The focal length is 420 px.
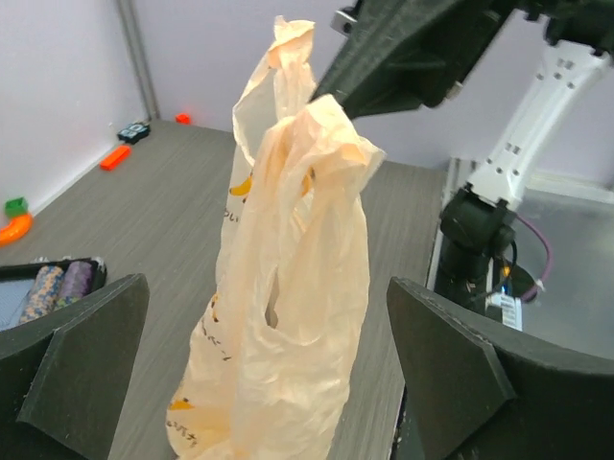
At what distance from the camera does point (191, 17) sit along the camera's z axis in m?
0.85

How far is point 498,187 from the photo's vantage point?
0.53 m

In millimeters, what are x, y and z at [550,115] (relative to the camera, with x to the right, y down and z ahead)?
(279, -132, 499)

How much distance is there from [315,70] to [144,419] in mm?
691

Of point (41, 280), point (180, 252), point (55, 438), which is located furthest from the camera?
point (180, 252)

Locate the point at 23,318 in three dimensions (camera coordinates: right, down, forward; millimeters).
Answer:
(-382, 120, 525)

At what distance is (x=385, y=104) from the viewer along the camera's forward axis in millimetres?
207

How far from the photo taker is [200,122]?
39.99 inches

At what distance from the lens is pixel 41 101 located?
2.411ft

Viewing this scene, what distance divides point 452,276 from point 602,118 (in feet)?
1.29

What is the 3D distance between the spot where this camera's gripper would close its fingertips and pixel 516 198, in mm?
470

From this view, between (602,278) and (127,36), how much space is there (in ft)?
3.33

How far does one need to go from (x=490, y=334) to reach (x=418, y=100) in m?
0.16

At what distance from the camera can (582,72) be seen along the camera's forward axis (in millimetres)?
479

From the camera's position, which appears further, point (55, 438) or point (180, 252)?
point (180, 252)

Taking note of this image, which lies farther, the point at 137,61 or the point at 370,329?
the point at 137,61

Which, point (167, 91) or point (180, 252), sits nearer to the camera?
point (180, 252)

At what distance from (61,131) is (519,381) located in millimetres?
919

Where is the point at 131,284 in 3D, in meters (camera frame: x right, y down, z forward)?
(-0.056, 0.017, 0.128)

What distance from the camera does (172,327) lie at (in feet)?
1.87

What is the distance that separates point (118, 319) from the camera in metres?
0.12

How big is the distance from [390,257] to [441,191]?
8.24 inches

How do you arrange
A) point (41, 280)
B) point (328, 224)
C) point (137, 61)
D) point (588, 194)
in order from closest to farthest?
point (328, 224), point (41, 280), point (588, 194), point (137, 61)

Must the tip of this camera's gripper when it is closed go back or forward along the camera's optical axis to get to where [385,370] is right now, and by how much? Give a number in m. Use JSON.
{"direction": "forward", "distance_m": 0.385}

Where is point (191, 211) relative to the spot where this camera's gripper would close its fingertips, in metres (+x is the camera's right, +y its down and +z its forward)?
(-0.199, -0.053, 0.604)

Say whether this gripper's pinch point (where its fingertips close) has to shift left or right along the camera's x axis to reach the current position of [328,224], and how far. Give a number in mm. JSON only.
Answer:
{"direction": "right", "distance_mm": 23}

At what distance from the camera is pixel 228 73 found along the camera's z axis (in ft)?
2.96
